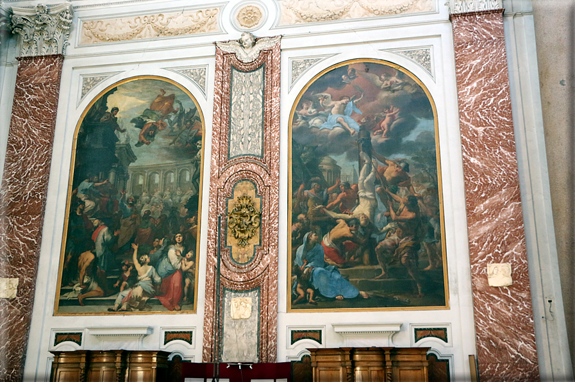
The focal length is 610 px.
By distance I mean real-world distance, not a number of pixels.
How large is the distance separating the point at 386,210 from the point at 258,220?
2.33 metres

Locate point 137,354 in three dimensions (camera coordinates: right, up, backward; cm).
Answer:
(-247, -269, -1003)

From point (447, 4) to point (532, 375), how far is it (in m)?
6.85

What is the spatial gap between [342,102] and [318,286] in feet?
11.6

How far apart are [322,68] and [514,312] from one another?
5.64m

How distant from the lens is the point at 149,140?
12.0 metres

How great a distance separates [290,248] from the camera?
35.8ft

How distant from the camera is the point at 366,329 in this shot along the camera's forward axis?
10.1 meters

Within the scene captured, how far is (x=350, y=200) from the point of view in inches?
432

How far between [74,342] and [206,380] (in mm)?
2804

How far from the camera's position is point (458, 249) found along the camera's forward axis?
10.3 m

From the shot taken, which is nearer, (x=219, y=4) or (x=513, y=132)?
(x=513, y=132)

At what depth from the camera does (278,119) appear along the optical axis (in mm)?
11656

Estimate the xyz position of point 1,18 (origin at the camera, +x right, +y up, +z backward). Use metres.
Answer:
(-6.09, 3.67, -12.99)

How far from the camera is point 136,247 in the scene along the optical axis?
1138 cm

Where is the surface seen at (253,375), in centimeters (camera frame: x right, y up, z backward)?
(-54, -295, -973)

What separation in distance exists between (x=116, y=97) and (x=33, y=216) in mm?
2899

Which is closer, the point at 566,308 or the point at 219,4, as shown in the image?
the point at 566,308

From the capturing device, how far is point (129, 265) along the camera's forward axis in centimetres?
1129

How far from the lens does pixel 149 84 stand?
12.5 meters

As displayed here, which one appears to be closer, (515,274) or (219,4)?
(515,274)
